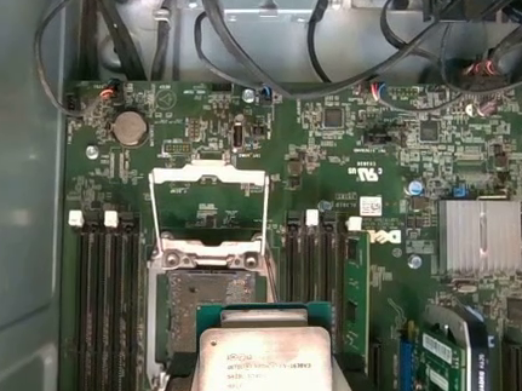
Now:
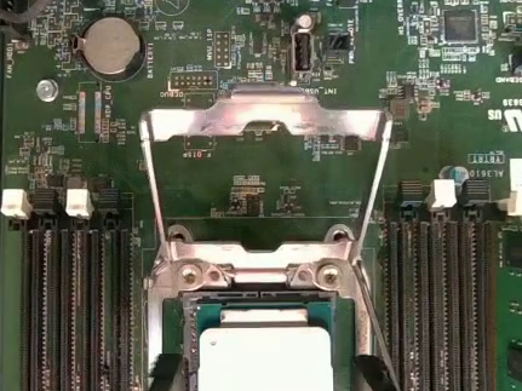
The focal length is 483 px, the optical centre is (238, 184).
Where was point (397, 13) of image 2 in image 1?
[297, 110]
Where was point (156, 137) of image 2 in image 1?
[156, 181]
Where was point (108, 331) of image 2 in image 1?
[125, 291]
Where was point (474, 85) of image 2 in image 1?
[340, 153]
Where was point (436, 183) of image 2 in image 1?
[308, 212]
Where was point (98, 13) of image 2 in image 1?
[122, 107]
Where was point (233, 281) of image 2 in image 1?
[196, 264]
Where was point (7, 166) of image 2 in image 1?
[68, 195]
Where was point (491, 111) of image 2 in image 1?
[349, 169]
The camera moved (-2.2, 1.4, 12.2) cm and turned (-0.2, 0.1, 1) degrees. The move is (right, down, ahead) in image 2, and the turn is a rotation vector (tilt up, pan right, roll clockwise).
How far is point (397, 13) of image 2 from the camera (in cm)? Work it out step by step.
Match in image 1: (297, 110)
Lens distortion: small
Corrected for the turn = (297, 110) rotated by (0.2, -0.1, -1) degrees = (295, 107)
Parallax in x = 295 − 397 = -102 px
Pixels from centre = 295 − 238 = 57 px
Depth = (focal length × move right − pixels from centre × move ahead) ÷ parallax = (483 × (-2.2) − 57 × 12.2) ÷ (-102) = (-1062.6 − 695.4) ÷ (-102) = -1758 ÷ (-102) = 17.2 cm
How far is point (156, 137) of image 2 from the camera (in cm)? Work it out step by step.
Match in image 1: (156, 181)
Lens distortion: small
Corrected for the turn = (156, 181) rotated by (0.2, -0.1, -1) degrees = (155, 181)
Parallax in y = 181 − 137 = 44 px
Pixels from centre = 181 − 184 = -3 px
Depth = (focal length × move down − pixels from centre × move ahead) ÷ parallax = (483 × 1.4 − (-3) × 12.2) ÷ 44 = (676.2 − (-36.6)) ÷ 44 = 712.8 ÷ 44 = 16.2 cm
